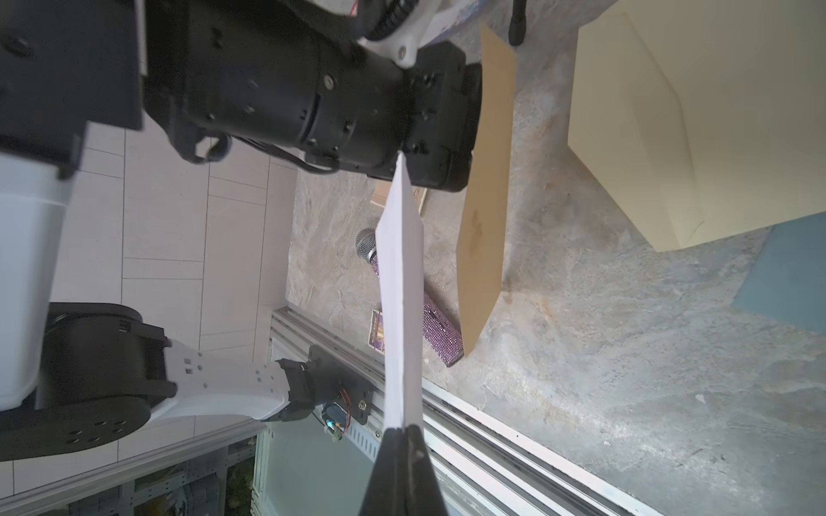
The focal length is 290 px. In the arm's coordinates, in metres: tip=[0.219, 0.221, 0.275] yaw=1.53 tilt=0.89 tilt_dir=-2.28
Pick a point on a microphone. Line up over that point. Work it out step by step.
Microphone: at (443, 336)
Going straight down, the gripper lands at: (588, 338)
Gap right in the image ≈ -0.153 m
Gap up in the image ≈ -0.012 m
Image right, in the arm's axes = (cos(yaw), sin(yaw)) = (cos(1.53), sin(1.53)) = (0.041, 0.999)
Image up, in the arm's axes = (-sin(yaw), cos(yaw)) = (-0.999, 0.041)
Move = gap right × image right + gap up × image up = -0.153 × (0.041, 0.999) + (-0.012) × (-0.999, 0.041) = (0.006, -0.153) m
Target = tip + move = (0.219, 0.221) + (0.006, -0.153) = (0.225, 0.068) m
Length of the move = √(0.006² + (-0.153)²) = 0.153 m
Lined up before moving (within 0.02 m)? 0.153 ≥ 0.02, so no
